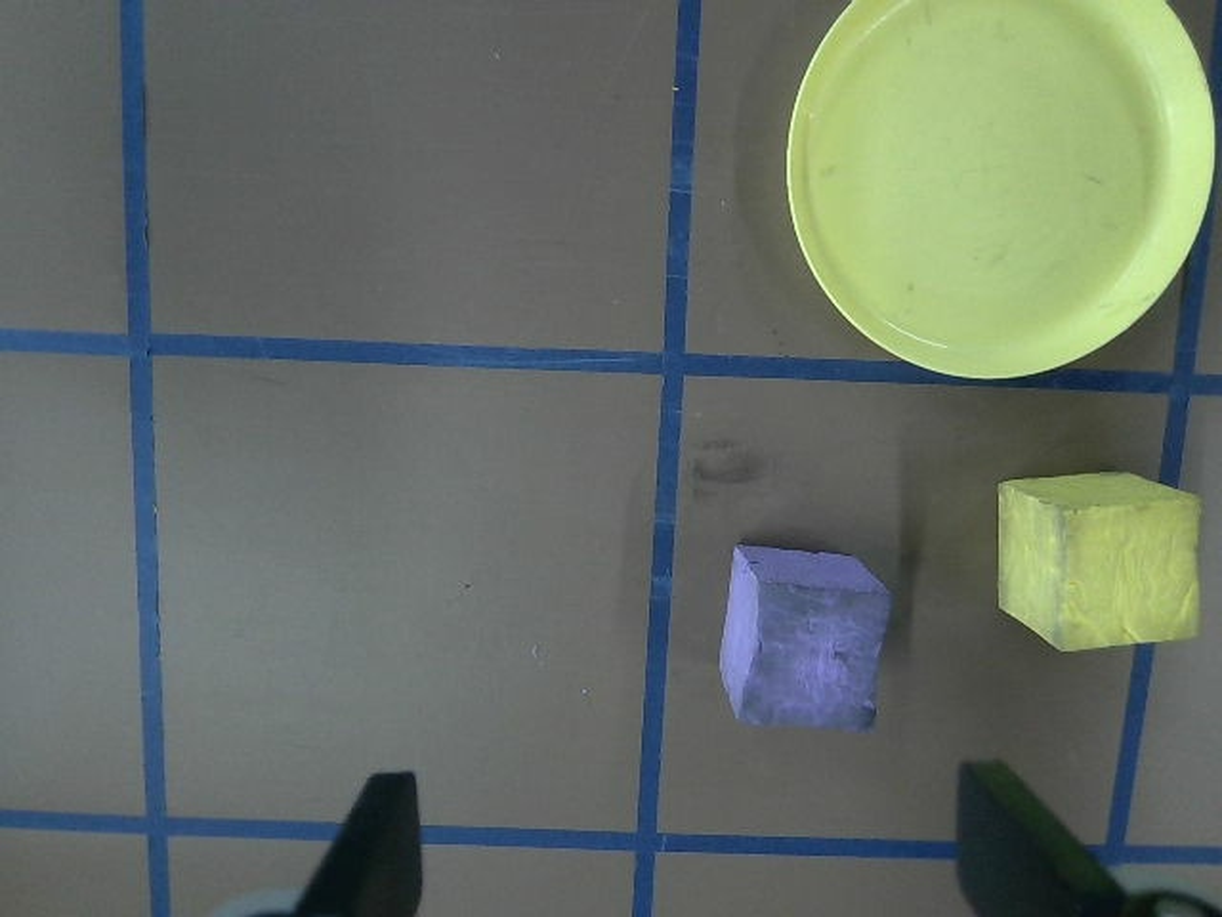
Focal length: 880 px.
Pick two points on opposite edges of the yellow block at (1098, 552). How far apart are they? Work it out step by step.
Actual size ≈ 8.0 cm
Edges: (1098, 474), (1098, 648)
Size in pixels = 648 − 474 = 174 px
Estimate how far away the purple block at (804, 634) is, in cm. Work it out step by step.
Actual size ≈ 7.9 cm
Edges: (794, 726), (813, 553)
Size in pixels = √((813 − 794)² + (726 − 553)²) = 174 px
Distance = focal length × actual size ÷ size in pixels = 880 × 7.9 ÷ 174 = 40.0 cm
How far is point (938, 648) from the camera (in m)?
0.433
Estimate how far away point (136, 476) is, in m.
0.415
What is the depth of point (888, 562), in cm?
42.6
